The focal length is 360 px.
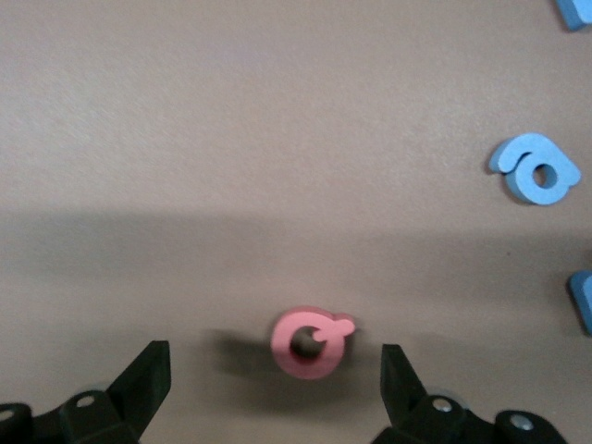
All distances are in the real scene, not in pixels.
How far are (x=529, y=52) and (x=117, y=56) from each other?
182 mm

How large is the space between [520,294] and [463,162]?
0.067 m

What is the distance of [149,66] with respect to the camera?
15.9 cm

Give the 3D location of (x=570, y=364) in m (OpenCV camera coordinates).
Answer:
(0.128, 0.066, 0.168)

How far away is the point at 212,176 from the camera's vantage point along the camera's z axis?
16.3 cm

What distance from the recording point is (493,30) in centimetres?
15.5

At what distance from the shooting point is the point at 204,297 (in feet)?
0.552

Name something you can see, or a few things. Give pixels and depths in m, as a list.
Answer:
- red letter [312, 343]: 0.169 m

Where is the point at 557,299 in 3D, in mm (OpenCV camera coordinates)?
(120, 34, 165)

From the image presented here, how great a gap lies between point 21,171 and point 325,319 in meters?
0.155

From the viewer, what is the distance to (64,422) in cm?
9.5

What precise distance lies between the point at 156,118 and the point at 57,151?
0.049 m

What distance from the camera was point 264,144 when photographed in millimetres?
161

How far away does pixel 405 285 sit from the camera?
0.166 meters

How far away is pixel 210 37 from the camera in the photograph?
15.7 cm
